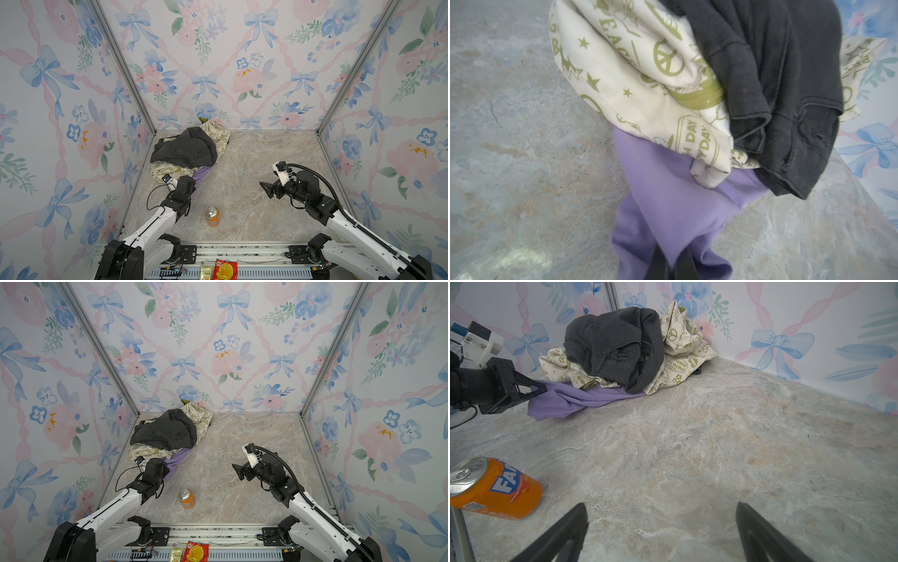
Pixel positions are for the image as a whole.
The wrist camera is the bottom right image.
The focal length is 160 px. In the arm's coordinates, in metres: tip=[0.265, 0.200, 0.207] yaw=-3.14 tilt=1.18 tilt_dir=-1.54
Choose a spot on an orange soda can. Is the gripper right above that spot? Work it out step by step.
Orange soda can: pixel (496, 490)
Where the gripper would land: (668, 544)
Gap right in the image ~ -0.237 m
Gap up in the image ~ 0.052 m
Image right, in the arm's axes = (cos(yaw), sin(yaw)) = (cos(-3.14), sin(-3.14)) = (-1.000, -0.002)
Image up, in the arm's axes = (-sin(yaw), cos(yaw)) = (0.002, -1.000)
Move = gap right * image right + gap up * image up = -0.237 * (-1.000, -0.002) + 0.052 * (0.002, -1.000) = (0.237, -0.052) m
Goal = tip + move = (0.265, 0.200) + (0.237, -0.052) = (0.502, 0.148) m
Length of the move = sqrt(0.237**2 + (-0.052)**2) = 0.243 m
Lined up (within 0.02 m)? 0.243 >= 0.02, so no
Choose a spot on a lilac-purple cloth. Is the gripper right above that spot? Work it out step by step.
Lilac-purple cloth: pixel (585, 398)
Where the gripper would land: (668, 544)
Gap right in the image ~ -0.204 m
Gap up in the image ~ 0.286 m
Image right, in the arm's axes = (cos(yaw), sin(yaw)) = (cos(-3.14), sin(-3.14)) = (-1.000, -0.002)
Image up, in the arm's axes = (-sin(yaw), cos(yaw)) = (0.002, -1.000)
Move = gap right * image right + gap up * image up = -0.204 * (-1.000, -0.002) + 0.286 * (0.002, -1.000) = (0.205, -0.286) m
Goal = tip + move = (0.265, 0.200) + (0.205, -0.286) = (0.470, -0.086) m
Length of the move = sqrt(0.205**2 + (-0.286)**2) = 0.352 m
Lined up (within 0.02 m)? 0.352 >= 0.02, so no
